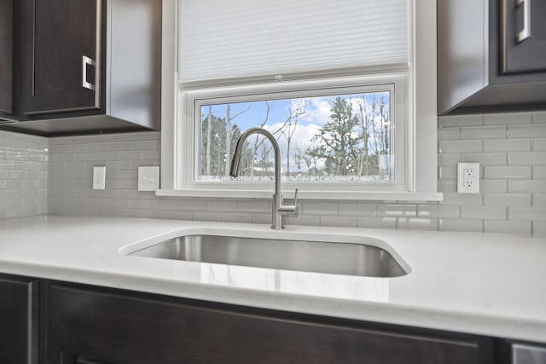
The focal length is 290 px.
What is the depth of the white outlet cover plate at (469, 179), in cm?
111.1
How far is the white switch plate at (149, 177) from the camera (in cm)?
147.3
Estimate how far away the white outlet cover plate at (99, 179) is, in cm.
155.4
